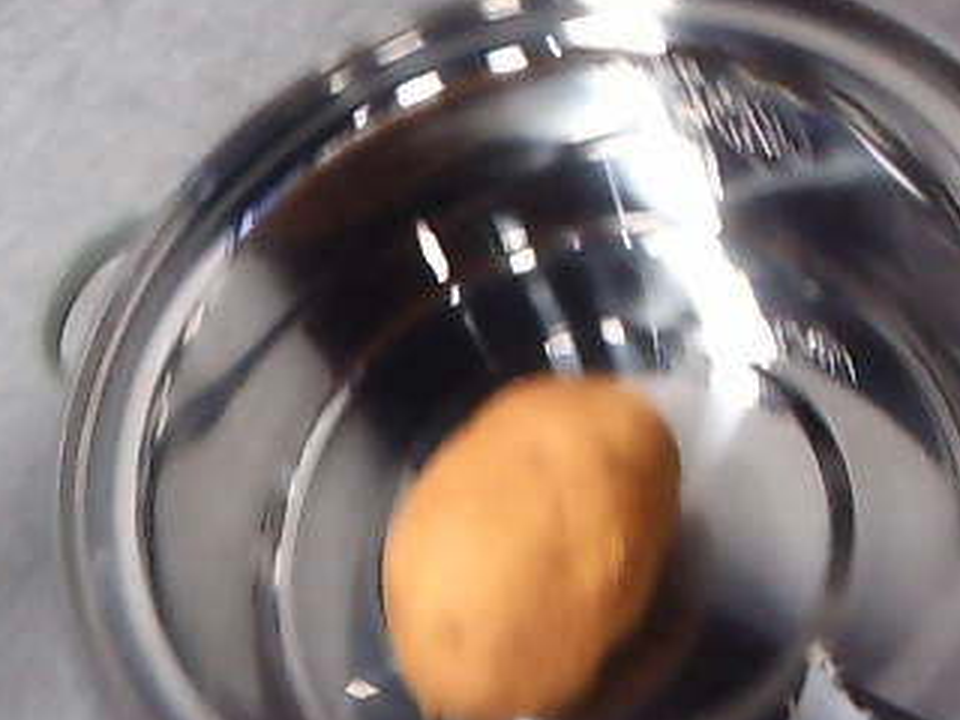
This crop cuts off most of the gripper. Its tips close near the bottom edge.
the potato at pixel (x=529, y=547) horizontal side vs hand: right
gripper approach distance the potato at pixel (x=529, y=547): 17.1 centimetres
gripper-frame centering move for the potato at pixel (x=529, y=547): right 5.0 centimetres, then down 6.7 centimetres
